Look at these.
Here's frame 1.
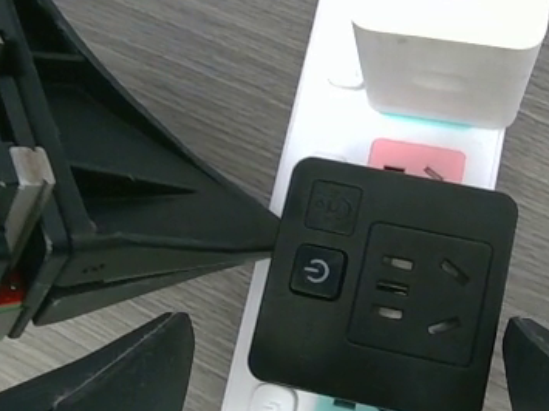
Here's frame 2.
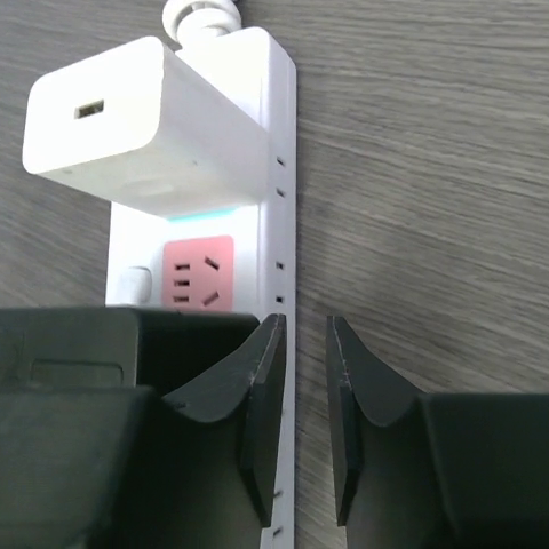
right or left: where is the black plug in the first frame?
Right.
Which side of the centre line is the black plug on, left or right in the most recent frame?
Left.
